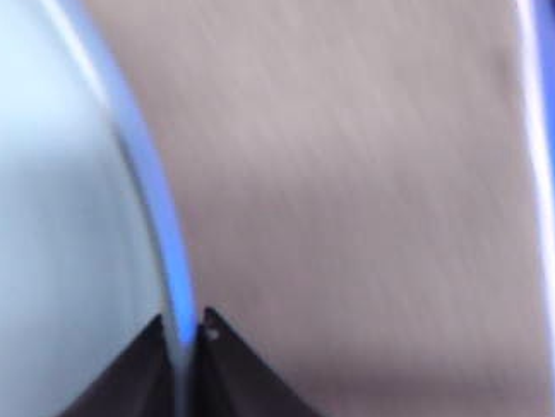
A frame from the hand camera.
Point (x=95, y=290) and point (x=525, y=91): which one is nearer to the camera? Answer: point (x=95, y=290)
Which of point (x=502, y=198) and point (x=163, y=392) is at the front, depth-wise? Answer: point (x=163, y=392)
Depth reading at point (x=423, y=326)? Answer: 26.9 cm
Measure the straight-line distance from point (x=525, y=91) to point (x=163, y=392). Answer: 20.3 cm
